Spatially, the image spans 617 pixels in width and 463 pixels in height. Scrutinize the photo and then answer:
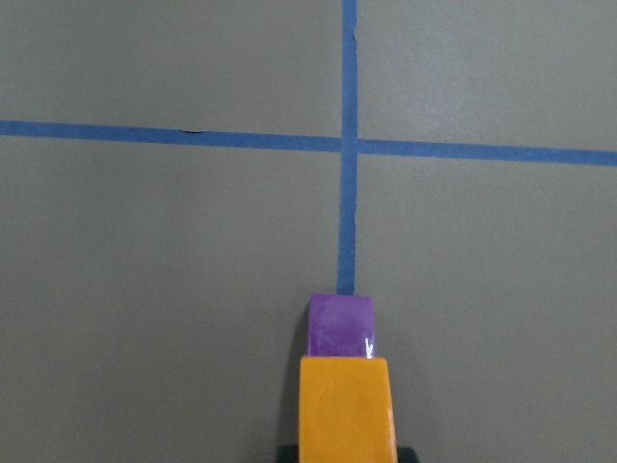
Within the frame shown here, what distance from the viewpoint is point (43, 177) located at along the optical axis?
0.261 meters

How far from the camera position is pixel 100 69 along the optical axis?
0.933 ft

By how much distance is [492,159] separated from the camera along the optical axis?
271 mm

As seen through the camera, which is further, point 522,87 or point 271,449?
point 522,87

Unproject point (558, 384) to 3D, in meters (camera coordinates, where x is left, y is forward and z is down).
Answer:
(-0.130, 0.232, 0.080)

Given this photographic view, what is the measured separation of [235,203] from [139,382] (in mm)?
108

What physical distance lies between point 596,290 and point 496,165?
0.292 feet

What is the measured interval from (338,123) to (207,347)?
0.152 metres

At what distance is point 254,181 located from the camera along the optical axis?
263 mm

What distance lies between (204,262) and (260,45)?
148mm

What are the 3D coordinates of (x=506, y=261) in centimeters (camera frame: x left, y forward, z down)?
(-11.1, 25.1, 1.8)

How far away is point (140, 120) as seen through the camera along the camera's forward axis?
27.4 cm

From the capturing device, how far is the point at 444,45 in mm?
295

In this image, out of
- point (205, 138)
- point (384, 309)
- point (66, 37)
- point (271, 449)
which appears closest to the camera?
point (271, 449)

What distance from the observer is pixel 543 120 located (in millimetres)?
280

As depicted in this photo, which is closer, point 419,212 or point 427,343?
point 427,343

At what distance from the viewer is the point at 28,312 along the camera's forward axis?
23.8 cm

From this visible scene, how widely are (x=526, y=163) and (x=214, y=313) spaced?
0.670 feet

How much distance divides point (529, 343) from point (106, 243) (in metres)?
0.238

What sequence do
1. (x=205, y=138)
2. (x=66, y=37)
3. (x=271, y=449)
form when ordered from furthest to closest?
(x=66, y=37) > (x=205, y=138) > (x=271, y=449)

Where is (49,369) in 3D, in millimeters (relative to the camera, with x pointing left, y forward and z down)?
(134, 229, 72)

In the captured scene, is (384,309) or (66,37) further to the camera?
(66,37)

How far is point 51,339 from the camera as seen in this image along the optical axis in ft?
0.766
